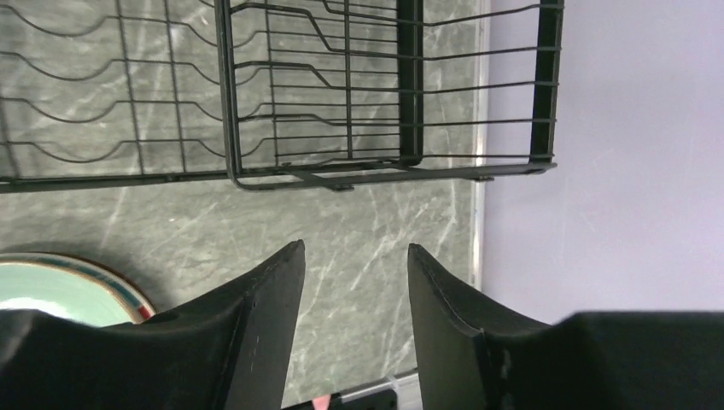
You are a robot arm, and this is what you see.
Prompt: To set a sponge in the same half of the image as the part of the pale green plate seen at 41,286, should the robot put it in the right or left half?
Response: left

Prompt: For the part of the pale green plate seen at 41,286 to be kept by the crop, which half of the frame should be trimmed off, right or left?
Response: right

